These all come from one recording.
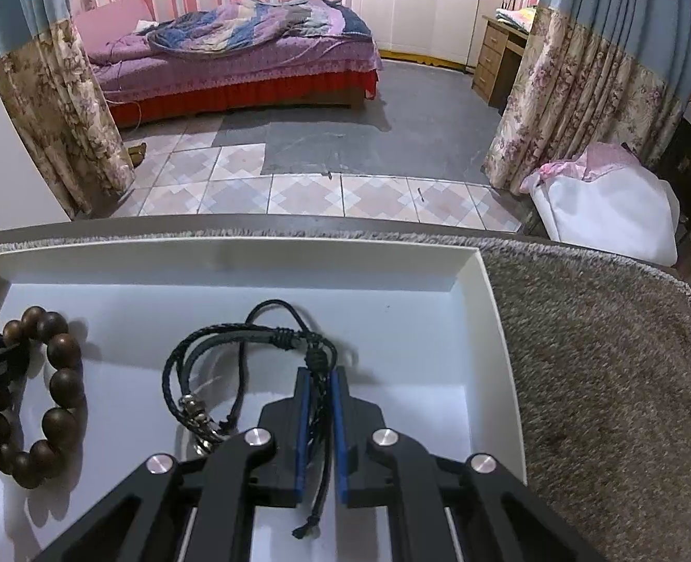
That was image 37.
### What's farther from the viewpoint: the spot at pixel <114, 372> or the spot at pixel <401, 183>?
The spot at pixel <401, 183>

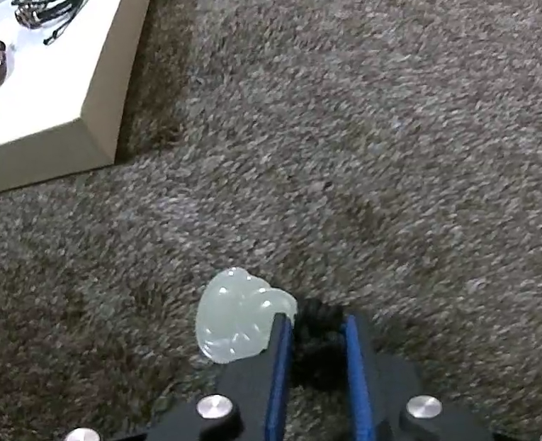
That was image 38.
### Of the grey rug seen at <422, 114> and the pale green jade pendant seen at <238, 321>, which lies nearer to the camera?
The pale green jade pendant

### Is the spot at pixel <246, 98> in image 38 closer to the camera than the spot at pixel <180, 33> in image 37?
Yes

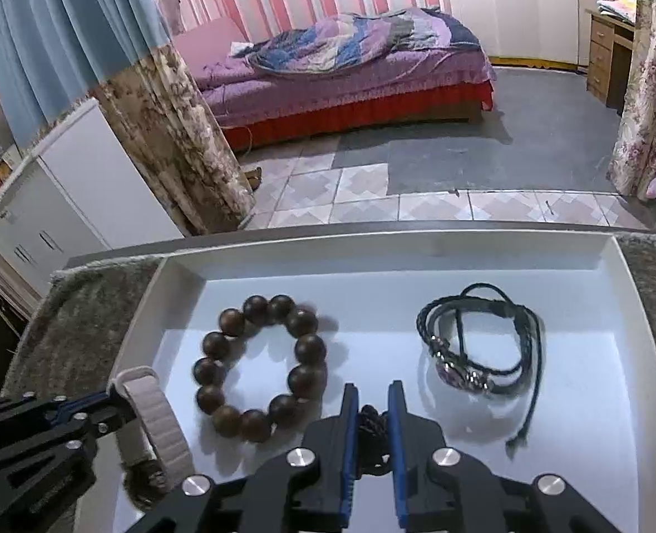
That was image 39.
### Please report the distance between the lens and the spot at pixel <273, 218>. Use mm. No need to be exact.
1648 millimeters

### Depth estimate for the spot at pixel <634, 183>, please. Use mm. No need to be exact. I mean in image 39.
1010 millimeters

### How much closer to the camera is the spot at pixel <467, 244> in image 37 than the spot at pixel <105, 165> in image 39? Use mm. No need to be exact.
783 millimeters

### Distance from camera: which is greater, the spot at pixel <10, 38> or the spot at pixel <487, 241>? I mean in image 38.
The spot at pixel <10, 38>

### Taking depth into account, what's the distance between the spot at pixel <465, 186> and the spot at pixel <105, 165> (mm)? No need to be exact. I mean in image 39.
1450 millimeters

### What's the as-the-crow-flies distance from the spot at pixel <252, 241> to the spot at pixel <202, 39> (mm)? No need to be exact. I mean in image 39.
3433 millimeters

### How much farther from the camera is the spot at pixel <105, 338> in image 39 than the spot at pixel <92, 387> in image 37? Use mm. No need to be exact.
164 millimeters

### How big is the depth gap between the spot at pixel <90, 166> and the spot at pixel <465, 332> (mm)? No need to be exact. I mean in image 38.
61 millimeters

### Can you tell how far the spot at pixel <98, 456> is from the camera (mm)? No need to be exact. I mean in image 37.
96 millimeters

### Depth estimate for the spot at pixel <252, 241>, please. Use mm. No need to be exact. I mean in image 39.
297 millimeters

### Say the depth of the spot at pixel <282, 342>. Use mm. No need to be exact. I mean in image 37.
133 millimeters

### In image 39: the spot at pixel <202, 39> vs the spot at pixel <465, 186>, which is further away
The spot at pixel <202, 39>

